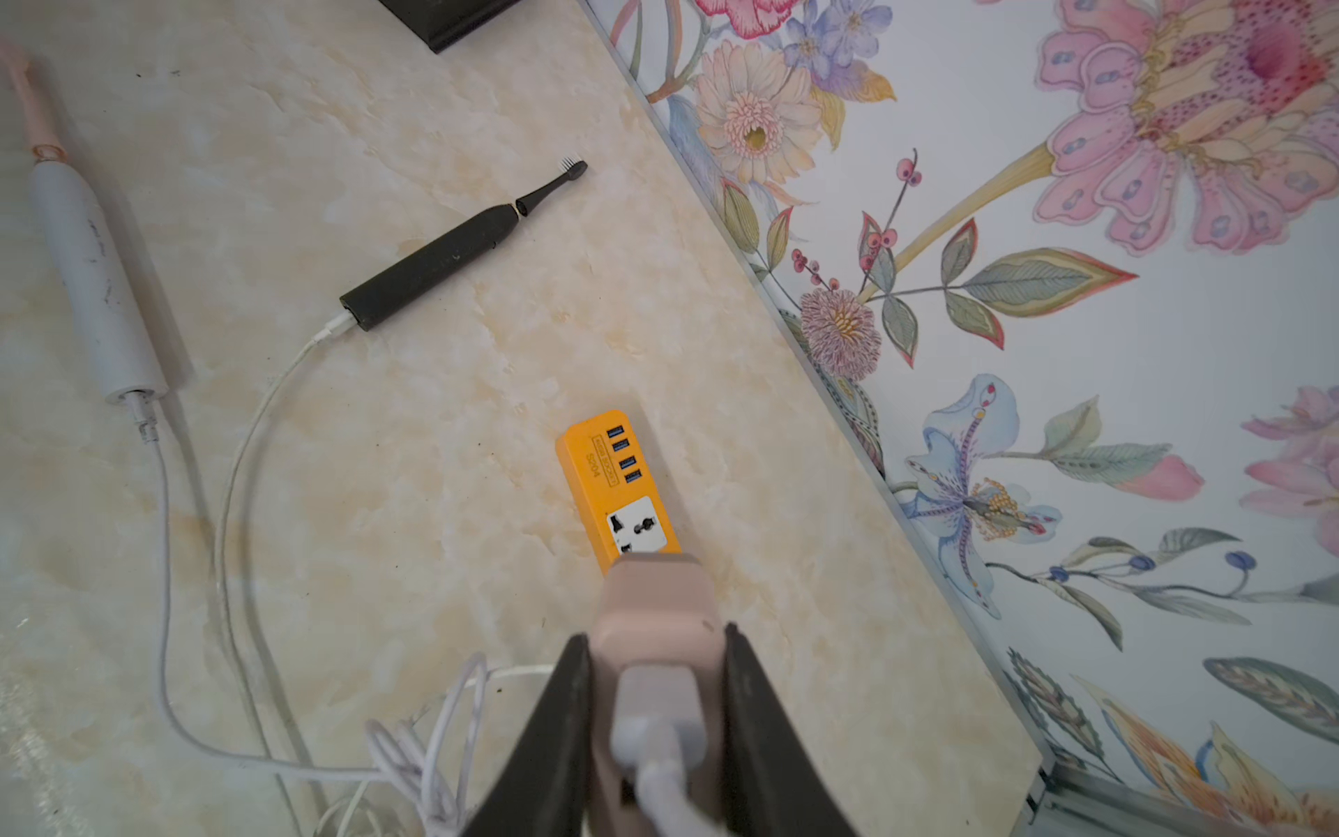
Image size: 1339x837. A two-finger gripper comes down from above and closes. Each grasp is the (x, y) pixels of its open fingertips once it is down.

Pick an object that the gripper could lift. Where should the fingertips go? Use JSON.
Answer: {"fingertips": [[462, 216], [501, 262]]}

